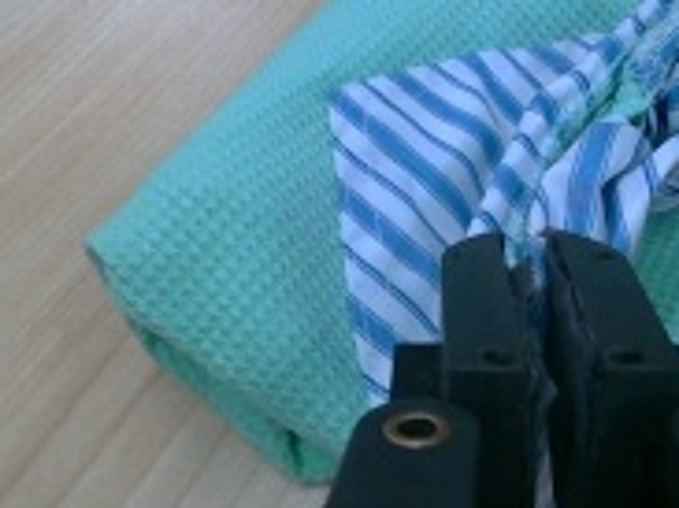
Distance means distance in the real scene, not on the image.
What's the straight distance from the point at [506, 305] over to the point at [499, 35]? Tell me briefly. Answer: Around 106 millimetres.
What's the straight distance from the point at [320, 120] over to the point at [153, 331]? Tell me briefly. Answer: Around 52 millimetres.
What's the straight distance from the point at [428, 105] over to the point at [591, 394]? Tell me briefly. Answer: Around 98 millimetres.
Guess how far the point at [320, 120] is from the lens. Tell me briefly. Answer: Roughly 164 millimetres.
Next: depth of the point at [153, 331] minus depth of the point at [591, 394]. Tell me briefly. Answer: About 74 millimetres further away.
